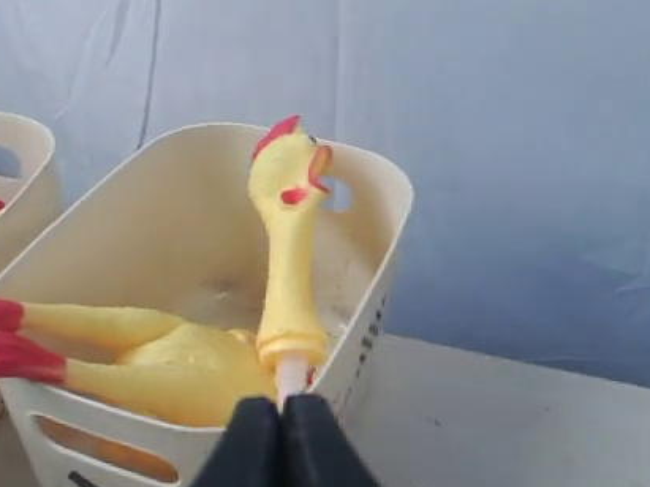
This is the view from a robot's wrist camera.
[request] Judging by depth only, is the spot at <68, 467> nearer to the viewer than the spot at <226, 0>?
A) No B) Yes
[reply] B) Yes
[request] checking depth order, the spot at <633, 429> or the spot at <649, 317> nearer the camera?
A) the spot at <649, 317> B) the spot at <633, 429>
[reply] B) the spot at <633, 429>
[request] Which of the spot at <620, 377> and the spot at <138, 204> is the camera farther from?
A) the spot at <620, 377> B) the spot at <138, 204>
[reply] A) the spot at <620, 377>
[request] How far from the camera would you say the spot at <268, 155> is?
A) 0.308 meters B) 0.488 meters
[reply] B) 0.488 meters
